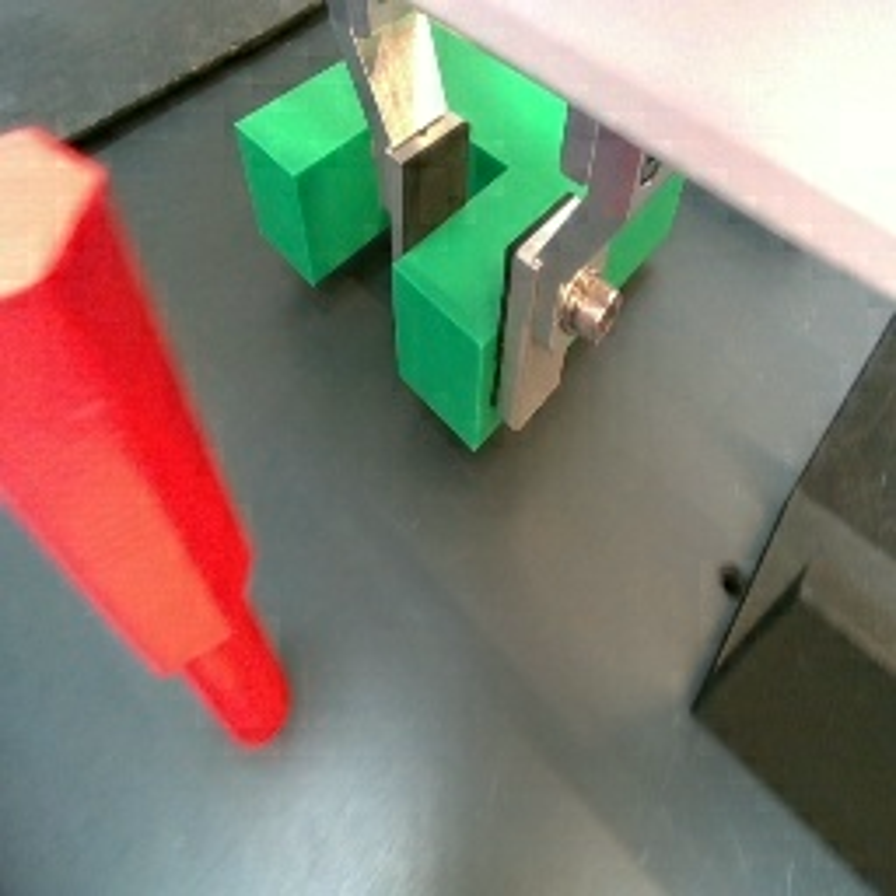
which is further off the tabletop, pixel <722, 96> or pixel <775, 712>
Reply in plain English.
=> It's pixel <722, 96>.
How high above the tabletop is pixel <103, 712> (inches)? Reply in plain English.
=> Its height is 0.0 in.
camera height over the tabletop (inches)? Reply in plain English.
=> It's 5.1 in up.
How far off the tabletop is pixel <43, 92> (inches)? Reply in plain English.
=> It's 0.8 in up.
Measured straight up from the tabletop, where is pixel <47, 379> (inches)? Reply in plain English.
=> It's 3.7 in up.
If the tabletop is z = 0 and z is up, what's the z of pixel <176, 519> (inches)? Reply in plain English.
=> It's 2.8 in up.
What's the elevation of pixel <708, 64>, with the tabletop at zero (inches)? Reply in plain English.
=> Its height is 3.9 in.
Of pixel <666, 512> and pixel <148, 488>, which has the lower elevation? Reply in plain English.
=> It's pixel <666, 512>.
